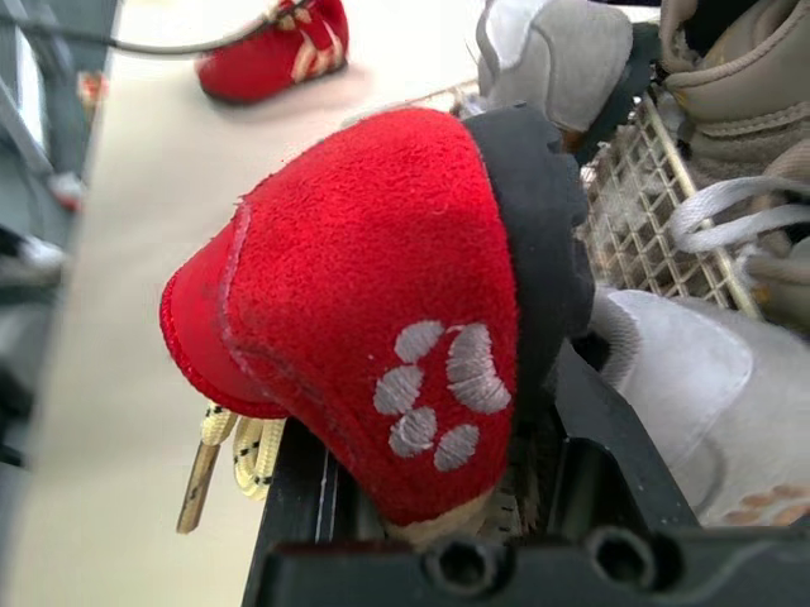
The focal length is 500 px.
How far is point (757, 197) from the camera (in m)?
0.149
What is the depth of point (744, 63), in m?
0.152
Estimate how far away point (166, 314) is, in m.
0.071
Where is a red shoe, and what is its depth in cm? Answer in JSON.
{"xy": [305, 47], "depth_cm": 45.8}
